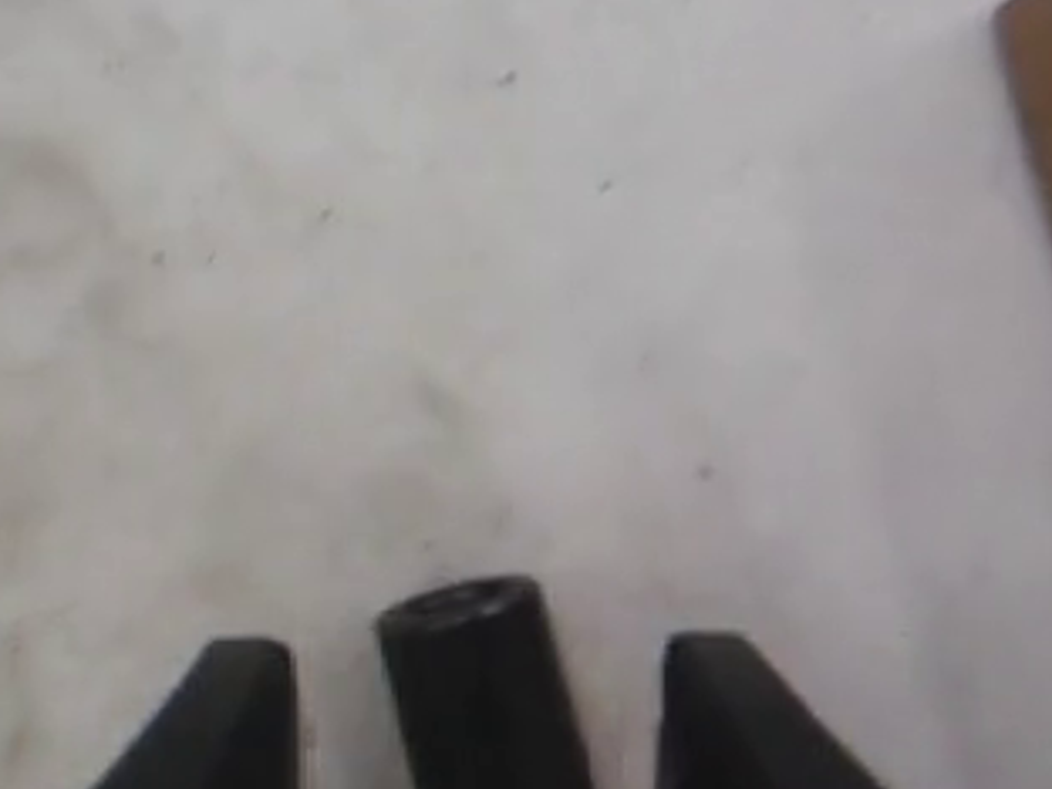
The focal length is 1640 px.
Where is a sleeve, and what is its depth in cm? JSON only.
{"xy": [497, 767], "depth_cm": 15.5}
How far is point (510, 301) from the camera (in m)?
0.17
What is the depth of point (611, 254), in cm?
17.7
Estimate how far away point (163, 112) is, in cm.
17.1
